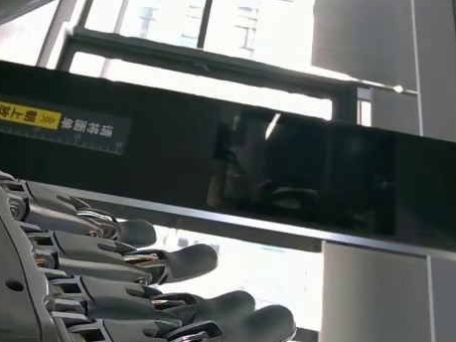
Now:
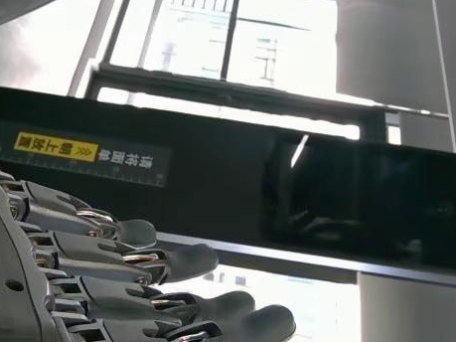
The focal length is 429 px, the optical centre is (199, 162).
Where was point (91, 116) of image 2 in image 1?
[59, 87]
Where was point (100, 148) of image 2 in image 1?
[64, 117]
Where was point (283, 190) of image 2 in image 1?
[233, 161]
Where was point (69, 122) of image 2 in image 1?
[36, 92]
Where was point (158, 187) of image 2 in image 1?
[116, 154]
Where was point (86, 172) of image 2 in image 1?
[49, 139]
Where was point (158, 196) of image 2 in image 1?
[117, 163]
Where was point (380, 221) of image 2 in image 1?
[320, 191]
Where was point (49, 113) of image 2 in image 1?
[17, 83]
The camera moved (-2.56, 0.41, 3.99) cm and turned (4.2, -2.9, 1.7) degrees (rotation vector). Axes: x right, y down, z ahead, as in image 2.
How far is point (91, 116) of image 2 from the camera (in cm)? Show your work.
Same point in image 1: (59, 87)
Lens distortion: small
Without the rotation = (59, 87) rotated by (-4.2, 2.9, -1.7) degrees = (82, 124)
Shift in x = 82 − 91 = -9 px, too small to triangulate
Depth by eye ≈ 49.6 cm
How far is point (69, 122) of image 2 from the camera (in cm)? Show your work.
Same point in image 1: (36, 92)
Lens distortion: small
Without the rotation = (36, 92) rotated by (-4.2, 2.9, -1.7) degrees = (60, 129)
Shift in x = 60 − 69 = -9 px, too small to triangulate
Depth by eye ≈ 49.0 cm
